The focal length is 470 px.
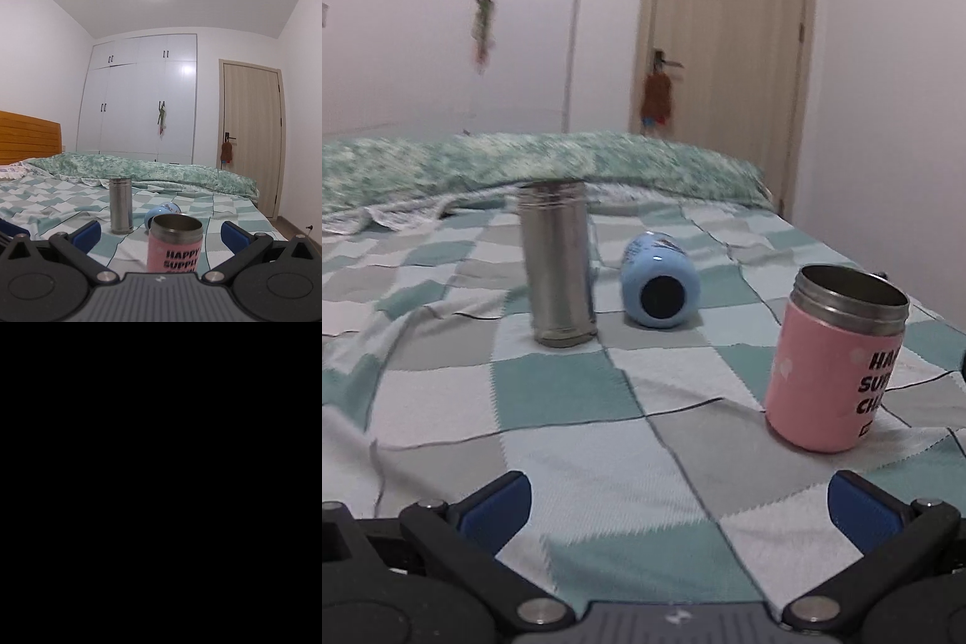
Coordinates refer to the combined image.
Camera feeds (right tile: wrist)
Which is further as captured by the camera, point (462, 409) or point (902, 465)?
point (462, 409)

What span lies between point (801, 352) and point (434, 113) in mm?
2056

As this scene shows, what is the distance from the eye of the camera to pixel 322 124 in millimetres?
1637

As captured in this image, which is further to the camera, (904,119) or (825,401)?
(904,119)

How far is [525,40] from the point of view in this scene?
1.737 metres

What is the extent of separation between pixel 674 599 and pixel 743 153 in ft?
7.381

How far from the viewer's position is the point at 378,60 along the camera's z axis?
5.243ft

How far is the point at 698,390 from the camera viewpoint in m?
0.336

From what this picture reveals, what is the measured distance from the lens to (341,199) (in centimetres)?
87.7

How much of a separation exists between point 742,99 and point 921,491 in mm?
2179

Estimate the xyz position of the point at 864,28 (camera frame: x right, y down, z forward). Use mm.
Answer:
(942, -1351, 1630)

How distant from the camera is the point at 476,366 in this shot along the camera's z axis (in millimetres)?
364

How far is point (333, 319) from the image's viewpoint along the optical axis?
428 mm

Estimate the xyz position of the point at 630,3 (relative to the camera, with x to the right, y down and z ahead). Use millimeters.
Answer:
(-92, -1445, 1760)

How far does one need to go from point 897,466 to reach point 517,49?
210.3cm

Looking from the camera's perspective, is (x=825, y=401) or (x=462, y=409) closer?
(x=825, y=401)

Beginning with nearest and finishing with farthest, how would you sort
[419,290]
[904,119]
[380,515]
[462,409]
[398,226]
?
[380,515]
[462,409]
[419,290]
[398,226]
[904,119]

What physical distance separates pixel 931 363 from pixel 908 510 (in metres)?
0.356

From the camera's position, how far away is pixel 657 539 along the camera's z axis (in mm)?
210

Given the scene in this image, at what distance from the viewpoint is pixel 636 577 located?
0.184 meters

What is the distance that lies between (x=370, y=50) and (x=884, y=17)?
7.305ft

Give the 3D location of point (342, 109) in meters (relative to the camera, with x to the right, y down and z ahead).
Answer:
(-1.385, -0.986, 1.642)

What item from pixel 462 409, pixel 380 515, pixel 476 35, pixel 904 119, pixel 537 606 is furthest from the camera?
pixel 476 35
